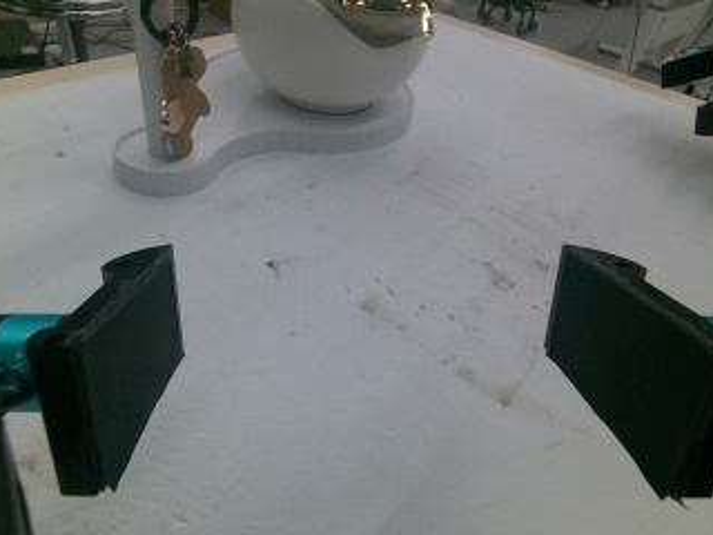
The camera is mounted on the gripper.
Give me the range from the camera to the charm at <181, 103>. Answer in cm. Approx. 24.6 centimeters.
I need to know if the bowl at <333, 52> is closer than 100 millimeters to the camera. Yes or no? No.
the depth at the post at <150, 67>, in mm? Approx. 231 millimeters.
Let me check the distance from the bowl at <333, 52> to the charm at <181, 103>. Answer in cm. Approx. 9.6 centimeters.
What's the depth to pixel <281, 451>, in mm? Approx. 164 millimeters.
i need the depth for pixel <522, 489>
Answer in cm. Approx. 17.0 centimeters.
